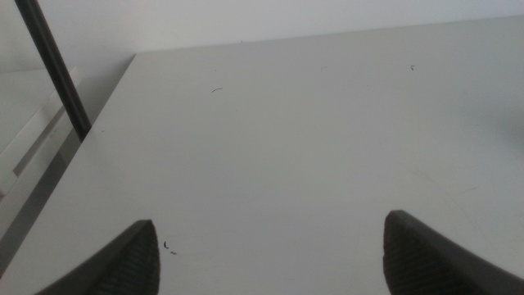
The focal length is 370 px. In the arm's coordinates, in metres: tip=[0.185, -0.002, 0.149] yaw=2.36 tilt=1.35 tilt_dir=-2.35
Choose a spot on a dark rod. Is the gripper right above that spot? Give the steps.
Dark rod: pixel (56, 70)
Spot straight below the gripper: below the image
Offset right in the image ≈ -0.228 m
Offset up in the image ≈ 0.306 m
Image right, in the arm's axes = (cos(yaw), sin(yaw)) = (cos(2.36), sin(2.36)) = (-0.710, 0.704)
Image up, in the arm's axes = (-sin(yaw), cos(yaw)) = (-0.704, -0.710)
Move = offset right × image right + offset up × image up = -0.228 × (-0.710, 0.704) + 0.306 × (-0.704, -0.710) = (-0.054, -0.378) m
New position = tip + move = (0.185, -0.002) + (-0.054, -0.378) = (0.131, -0.380) m
Length of the move = √((-0.054)² + (-0.378)²) = 0.382 m
Lined up (within 0.02 m)? 0.382 ≥ 0.02, so no
